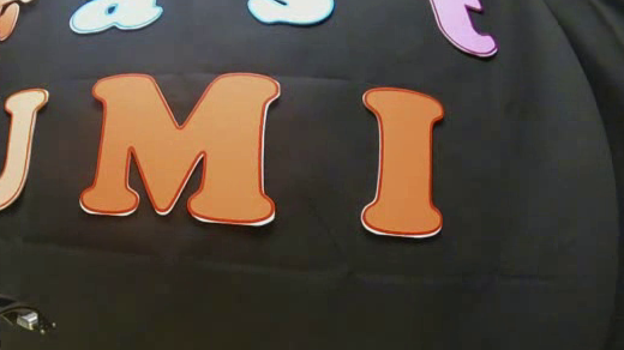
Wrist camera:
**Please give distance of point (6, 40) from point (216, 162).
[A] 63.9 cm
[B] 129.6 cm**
A

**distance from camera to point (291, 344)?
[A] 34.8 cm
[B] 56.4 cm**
B

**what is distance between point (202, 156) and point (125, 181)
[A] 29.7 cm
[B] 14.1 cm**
B

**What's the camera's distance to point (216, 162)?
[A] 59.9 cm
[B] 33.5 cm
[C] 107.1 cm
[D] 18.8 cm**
A

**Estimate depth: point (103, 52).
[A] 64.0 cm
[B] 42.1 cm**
A

